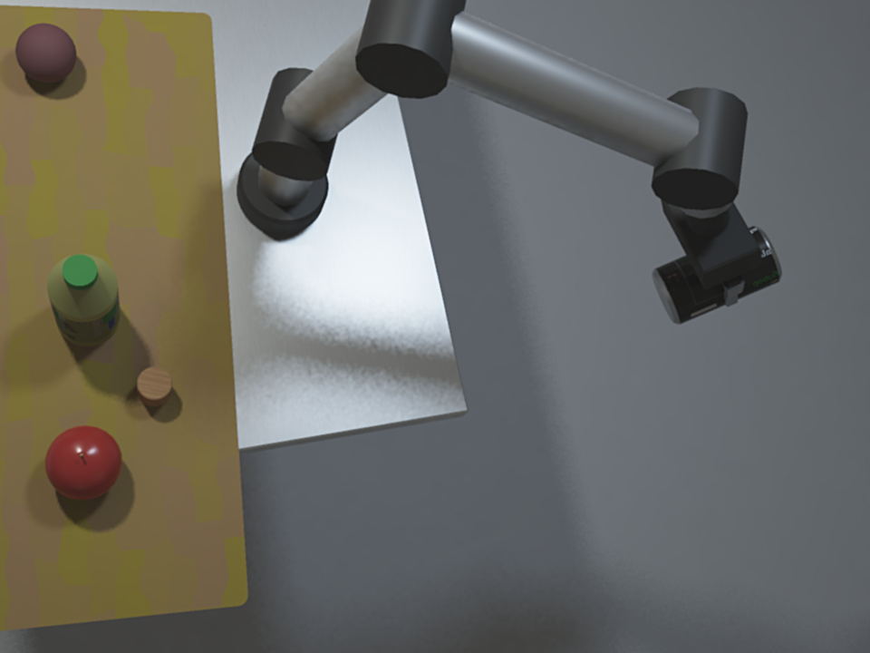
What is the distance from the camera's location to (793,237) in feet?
7.644

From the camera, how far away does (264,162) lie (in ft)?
3.382

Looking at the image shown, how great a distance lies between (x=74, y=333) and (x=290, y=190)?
0.257m

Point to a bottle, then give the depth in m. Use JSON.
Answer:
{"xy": [84, 299], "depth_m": 0.981}

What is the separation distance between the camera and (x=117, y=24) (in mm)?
1194

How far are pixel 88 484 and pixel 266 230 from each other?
1.089 ft

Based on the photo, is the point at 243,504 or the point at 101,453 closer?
the point at 101,453

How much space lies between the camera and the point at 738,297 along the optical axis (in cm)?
114.0

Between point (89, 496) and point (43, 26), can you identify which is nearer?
point (89, 496)

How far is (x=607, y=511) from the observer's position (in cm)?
204.5

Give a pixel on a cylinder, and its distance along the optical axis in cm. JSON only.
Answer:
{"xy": [154, 386], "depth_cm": 105.9}

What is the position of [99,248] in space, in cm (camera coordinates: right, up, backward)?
(-34.9, 8.2, -111.8)

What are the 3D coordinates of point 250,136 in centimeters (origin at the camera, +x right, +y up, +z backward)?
(-20.5, 21.1, -119.6)

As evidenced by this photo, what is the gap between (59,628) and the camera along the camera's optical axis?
1.753 m

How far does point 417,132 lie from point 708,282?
1218mm

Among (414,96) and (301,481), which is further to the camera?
(301,481)

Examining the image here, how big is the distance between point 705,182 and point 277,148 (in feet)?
1.272

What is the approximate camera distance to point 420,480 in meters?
1.972

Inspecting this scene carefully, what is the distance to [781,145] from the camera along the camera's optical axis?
2.393 metres
